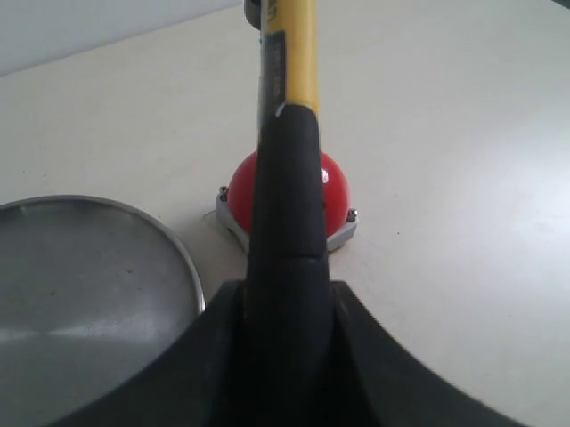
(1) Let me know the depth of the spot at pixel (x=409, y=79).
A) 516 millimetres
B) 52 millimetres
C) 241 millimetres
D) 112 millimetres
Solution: A
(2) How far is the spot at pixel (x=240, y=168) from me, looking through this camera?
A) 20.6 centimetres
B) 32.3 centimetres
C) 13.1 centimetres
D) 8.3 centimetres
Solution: B
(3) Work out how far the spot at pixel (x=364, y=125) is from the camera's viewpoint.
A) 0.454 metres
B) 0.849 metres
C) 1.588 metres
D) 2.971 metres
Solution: A
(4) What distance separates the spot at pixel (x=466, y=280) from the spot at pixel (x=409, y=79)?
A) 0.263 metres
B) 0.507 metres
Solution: A
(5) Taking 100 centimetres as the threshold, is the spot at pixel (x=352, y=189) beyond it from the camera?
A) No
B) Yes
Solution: A
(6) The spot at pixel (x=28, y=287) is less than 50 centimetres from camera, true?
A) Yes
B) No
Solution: A
